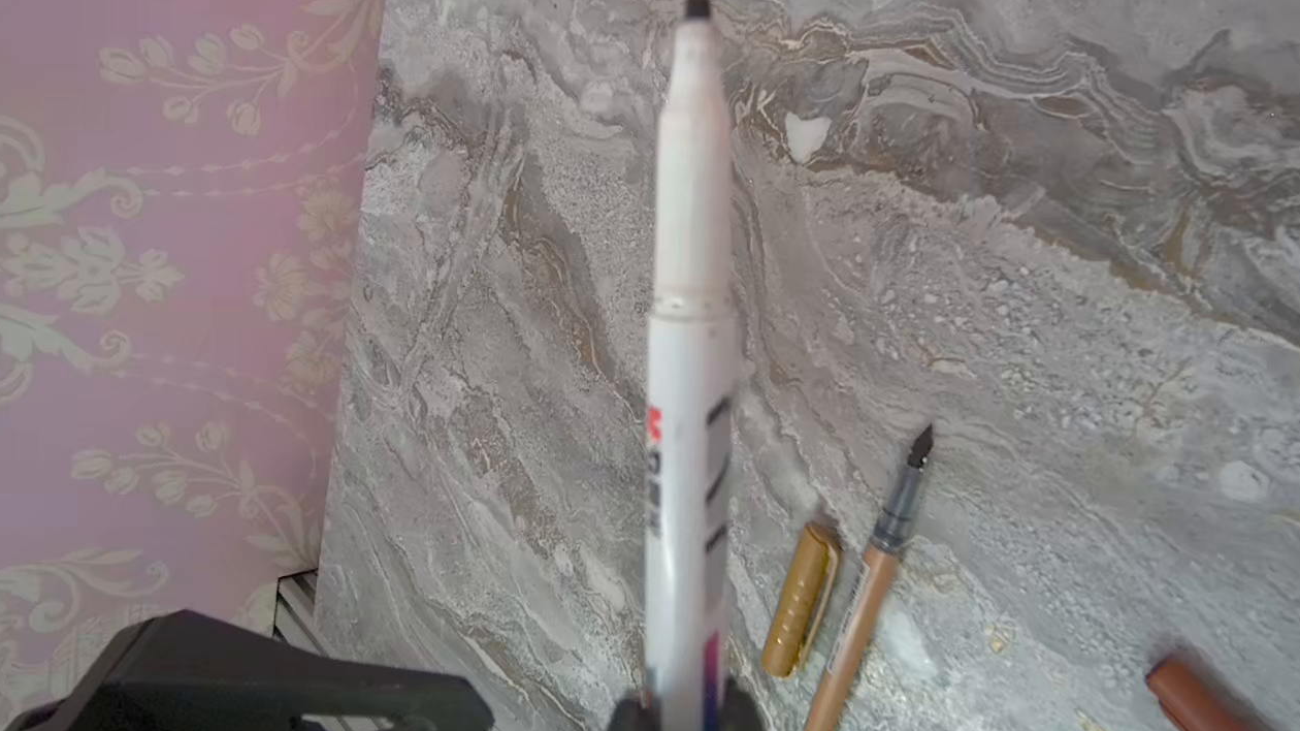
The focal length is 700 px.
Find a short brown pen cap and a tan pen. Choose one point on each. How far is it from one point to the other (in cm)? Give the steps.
Short brown pen cap: pixel (806, 588), depth ≈ 26.4 cm
Tan pen: pixel (895, 522), depth ≈ 24.3 cm
Difference in the image plane ≈ 3.9 cm
Depth difference = 26.4 − 24.3 = 2.1 cm
Total distance = √(difference in the image plane² + depth difference²) = √(3.9² + 2.1²) = 4.4 cm
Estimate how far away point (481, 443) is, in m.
0.421
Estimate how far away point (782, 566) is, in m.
0.283
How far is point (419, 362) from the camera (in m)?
0.469
